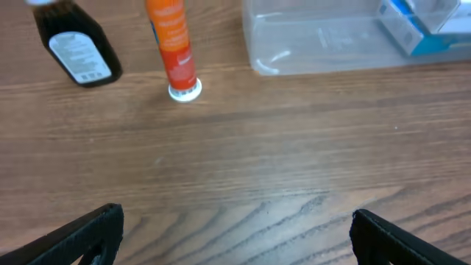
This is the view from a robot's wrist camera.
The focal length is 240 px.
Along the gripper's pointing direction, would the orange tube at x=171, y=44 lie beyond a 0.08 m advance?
Yes.
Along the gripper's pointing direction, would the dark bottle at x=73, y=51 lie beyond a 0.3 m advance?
No.
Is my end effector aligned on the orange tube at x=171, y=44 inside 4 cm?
No.
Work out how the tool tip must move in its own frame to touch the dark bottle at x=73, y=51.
15.0 cm left / 4.4 cm up / 15.9 cm forward.
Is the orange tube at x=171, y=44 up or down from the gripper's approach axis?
Up.
